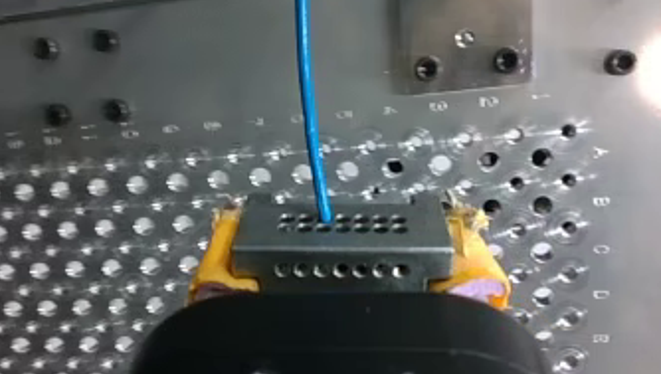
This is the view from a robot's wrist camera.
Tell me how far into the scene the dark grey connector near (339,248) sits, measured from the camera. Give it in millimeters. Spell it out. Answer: One hundred fifteen millimetres
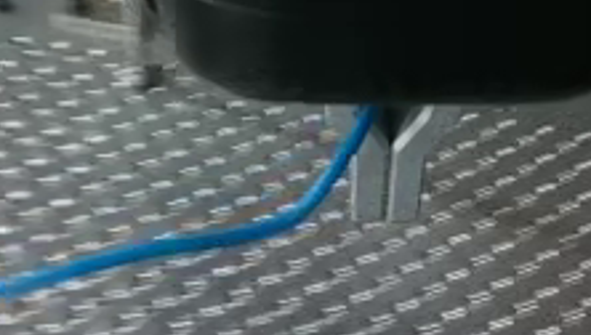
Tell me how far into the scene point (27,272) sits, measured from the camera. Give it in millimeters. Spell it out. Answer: Three hundred forty-four millimetres
